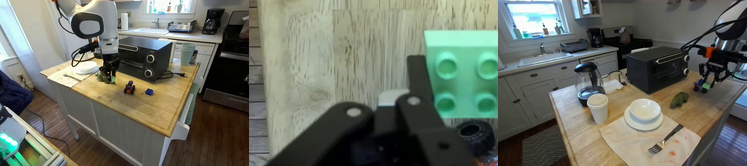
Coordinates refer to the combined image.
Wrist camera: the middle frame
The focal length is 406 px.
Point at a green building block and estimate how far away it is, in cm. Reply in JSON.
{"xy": [470, 75], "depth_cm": 15.9}
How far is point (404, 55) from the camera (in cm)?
25.6
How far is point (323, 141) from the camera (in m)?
0.10
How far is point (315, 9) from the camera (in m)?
0.24
